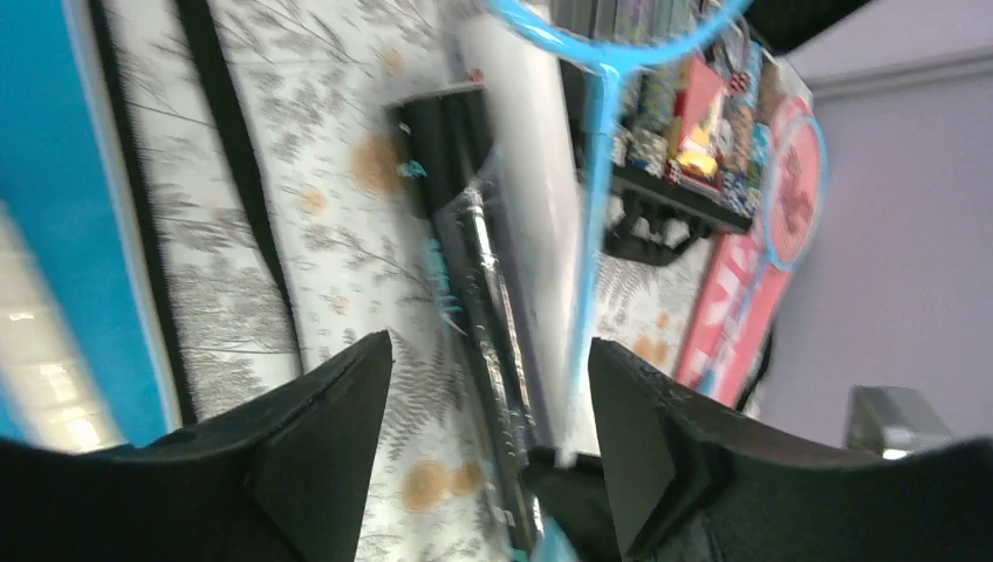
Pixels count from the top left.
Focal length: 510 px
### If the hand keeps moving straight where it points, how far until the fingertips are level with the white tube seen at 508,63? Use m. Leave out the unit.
0.238

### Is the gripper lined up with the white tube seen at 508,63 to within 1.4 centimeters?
no

